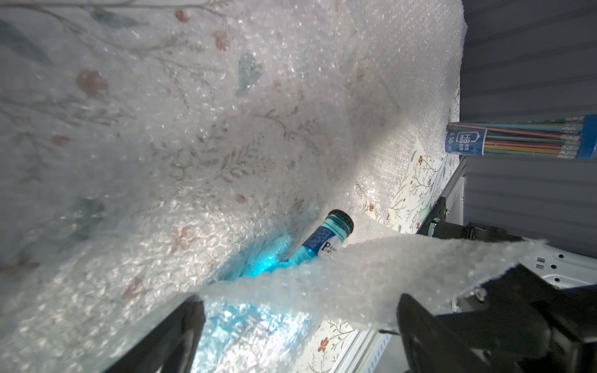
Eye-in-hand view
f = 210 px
How far forward until the jaws are level with the bottle?
That'd be 9.3 cm.
In this picture, the bottle is left of the gripper or right?
Right!
